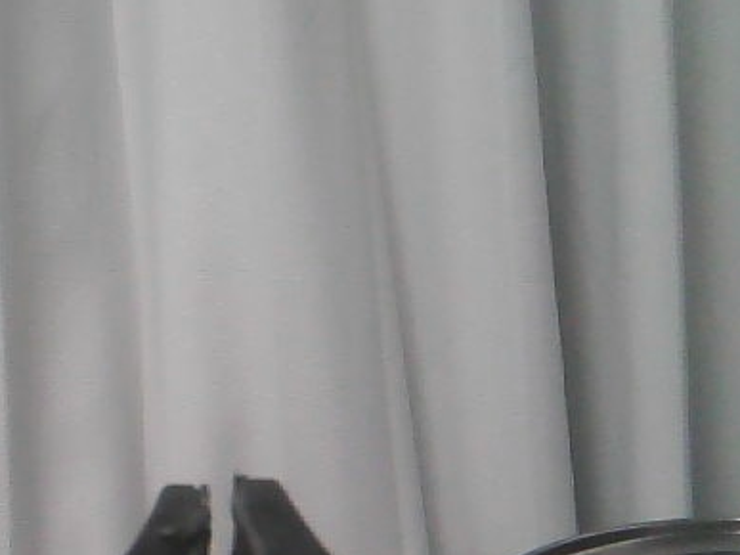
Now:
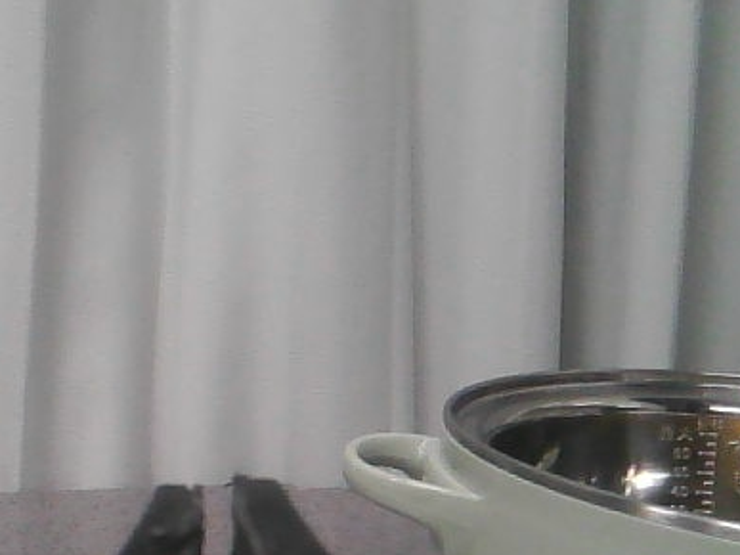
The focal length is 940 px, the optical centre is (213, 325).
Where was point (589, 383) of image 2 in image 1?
[614, 545]
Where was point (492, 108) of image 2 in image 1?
[469, 199]
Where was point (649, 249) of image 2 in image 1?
[649, 324]
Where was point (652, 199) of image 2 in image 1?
[647, 273]
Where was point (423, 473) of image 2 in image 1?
out of view
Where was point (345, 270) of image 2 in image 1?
[335, 385]
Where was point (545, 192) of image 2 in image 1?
[535, 280]
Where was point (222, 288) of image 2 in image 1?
[209, 417]
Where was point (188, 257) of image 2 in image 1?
[169, 389]
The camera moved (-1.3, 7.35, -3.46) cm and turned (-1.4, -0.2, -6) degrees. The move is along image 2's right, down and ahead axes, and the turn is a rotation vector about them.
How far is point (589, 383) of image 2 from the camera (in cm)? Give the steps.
Match in image 1: (614, 545)
Lens distortion: small
Without the rotation = (614, 545) rotated by (1.4, 0.2, 6) degrees = (592, 562)
Disparity in y = 562 - 383 = 179 px
Pixels from centre = 562 - 325 = 237 px
Depth = (focal length * move down - pixels from centre * move ahead) / disparity = (940 * 7.35 - 237 * (-3.46)) / 179 = (6909 - (-820.02)) / 179 = 7729.02 / 179 = 43.2 cm
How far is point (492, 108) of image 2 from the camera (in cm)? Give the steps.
Match in image 1: (469, 199)
Lens distortion: small
Without the rotation = (469, 199) rotated by (1.4, 0.2, 6) degrees = (486, 203)
Disparity in y = 203 - 108 = 95 px
Pixels from centre = 203 - 325 = -122 px
Depth = (focal length * move down - pixels from centre * move ahead) / disparity = (940 * 7.35 - (-122) * (-3.46)) / 95 = (6909 - 422.12) / 95 = 6486.88 / 95 = 68.3 cm
